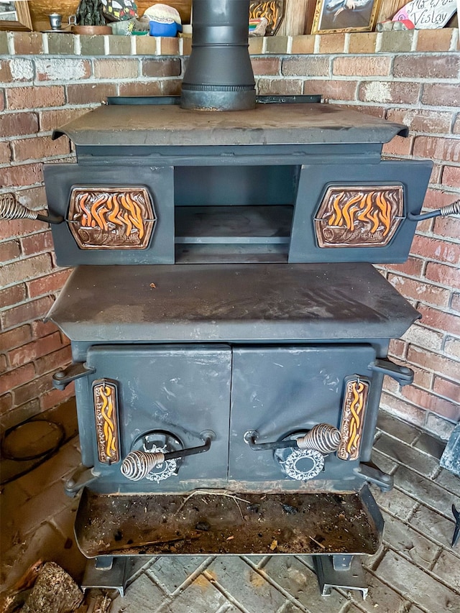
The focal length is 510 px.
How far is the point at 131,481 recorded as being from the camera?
1300 millimetres

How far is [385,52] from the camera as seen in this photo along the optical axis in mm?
1643

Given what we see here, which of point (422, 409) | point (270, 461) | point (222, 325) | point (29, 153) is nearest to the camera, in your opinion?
point (222, 325)

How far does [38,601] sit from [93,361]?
0.68 m

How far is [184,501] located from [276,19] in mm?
1665

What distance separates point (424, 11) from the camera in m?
1.57

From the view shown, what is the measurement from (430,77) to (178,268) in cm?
101

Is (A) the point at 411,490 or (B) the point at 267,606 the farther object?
(A) the point at 411,490

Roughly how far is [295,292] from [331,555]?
73cm

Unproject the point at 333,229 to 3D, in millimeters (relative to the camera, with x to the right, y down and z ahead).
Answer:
(261, -195, 1288)

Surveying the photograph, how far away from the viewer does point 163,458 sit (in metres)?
1.10

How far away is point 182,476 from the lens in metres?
1.29

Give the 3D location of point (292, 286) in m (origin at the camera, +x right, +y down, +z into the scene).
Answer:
(0.15, -0.05, 1.24)

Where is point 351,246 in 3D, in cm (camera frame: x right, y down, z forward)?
(32, -16, 133)

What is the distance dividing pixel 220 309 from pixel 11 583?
948 mm

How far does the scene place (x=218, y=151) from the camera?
3.86 feet

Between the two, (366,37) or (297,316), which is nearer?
(297,316)

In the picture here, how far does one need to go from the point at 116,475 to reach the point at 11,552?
462mm

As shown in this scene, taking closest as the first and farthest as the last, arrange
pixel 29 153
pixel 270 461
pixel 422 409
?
1. pixel 270 461
2. pixel 29 153
3. pixel 422 409

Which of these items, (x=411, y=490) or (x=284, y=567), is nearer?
(x=284, y=567)

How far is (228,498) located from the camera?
135 cm

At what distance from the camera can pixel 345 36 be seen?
1.70 m

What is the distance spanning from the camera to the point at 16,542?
1471 millimetres
